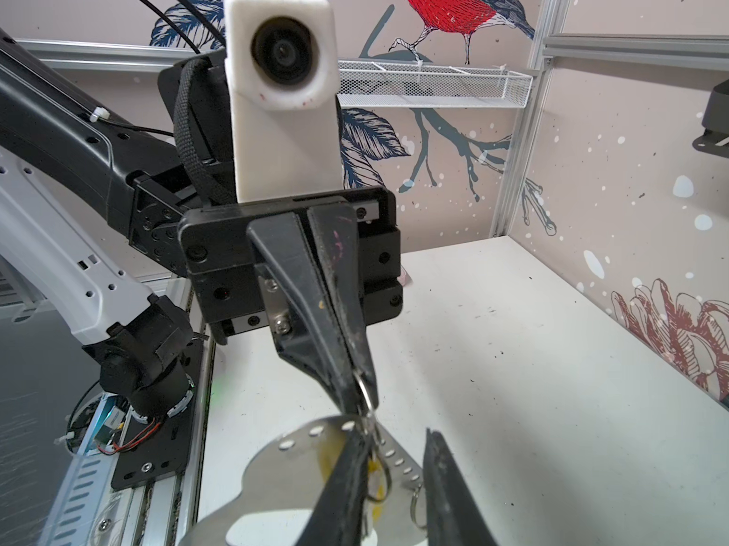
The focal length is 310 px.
The actual distance between the spot at (380, 15) and the spot at (300, 60) is close to 0.587 m.
Seen from the camera, the spot at (300, 60) lies at a depth of 0.109 m.
The spot at (547, 459) is at a depth of 0.379 m.
Depth-wise, of the spot at (644, 260) and the spot at (218, 425), the nearer is the spot at (218, 425).
From where the picture was taken, the spot at (694, 291) is about 0.467 m away.
The spot at (380, 15) is at a depth of 0.561 m.
Seen from the camera, the spot at (368, 102) lies at a depth of 0.557 m.
